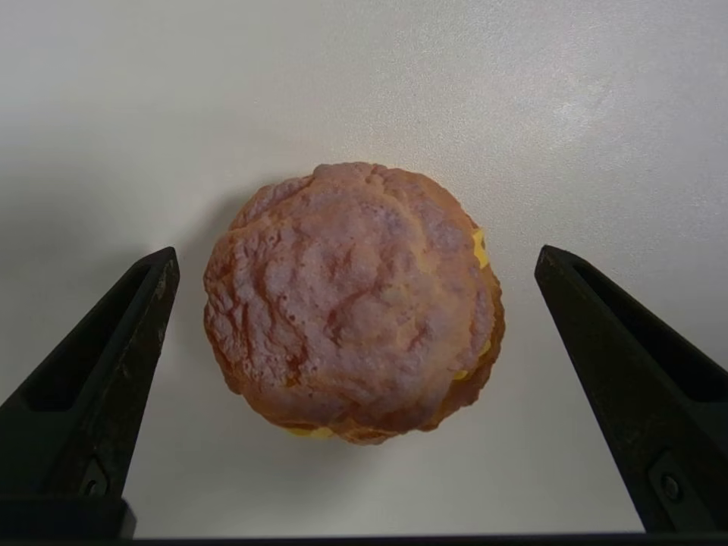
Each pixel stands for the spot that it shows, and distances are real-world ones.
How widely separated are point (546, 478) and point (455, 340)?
9.8cm

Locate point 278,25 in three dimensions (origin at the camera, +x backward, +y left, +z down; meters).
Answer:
(-0.137, 0.024, -0.070)

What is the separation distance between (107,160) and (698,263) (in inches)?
7.25

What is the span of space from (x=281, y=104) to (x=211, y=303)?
2.62 inches

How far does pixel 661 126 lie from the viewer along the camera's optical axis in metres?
0.152

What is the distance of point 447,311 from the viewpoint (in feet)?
0.331

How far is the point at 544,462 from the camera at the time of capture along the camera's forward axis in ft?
0.555

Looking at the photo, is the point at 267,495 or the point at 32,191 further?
the point at 267,495

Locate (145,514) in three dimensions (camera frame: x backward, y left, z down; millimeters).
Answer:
(-160, 75, 83)

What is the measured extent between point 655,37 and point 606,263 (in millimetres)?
66

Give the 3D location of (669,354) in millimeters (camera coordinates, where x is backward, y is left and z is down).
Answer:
(-92, -55, 15)

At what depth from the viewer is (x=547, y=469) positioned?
17.0cm

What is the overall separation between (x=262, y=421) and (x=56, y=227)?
8.8 centimetres

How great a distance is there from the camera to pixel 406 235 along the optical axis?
9.8cm

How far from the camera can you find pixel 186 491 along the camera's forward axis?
0.525 feet

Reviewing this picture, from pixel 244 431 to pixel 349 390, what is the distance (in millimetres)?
75

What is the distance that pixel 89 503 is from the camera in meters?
0.056

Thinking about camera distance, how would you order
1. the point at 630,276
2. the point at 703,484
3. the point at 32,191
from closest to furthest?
the point at 703,484, the point at 32,191, the point at 630,276

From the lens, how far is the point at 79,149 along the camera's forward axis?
0.138m

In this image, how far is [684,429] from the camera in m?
0.079

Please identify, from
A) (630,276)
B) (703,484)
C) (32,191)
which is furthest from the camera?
(630,276)

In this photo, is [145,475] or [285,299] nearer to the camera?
[285,299]
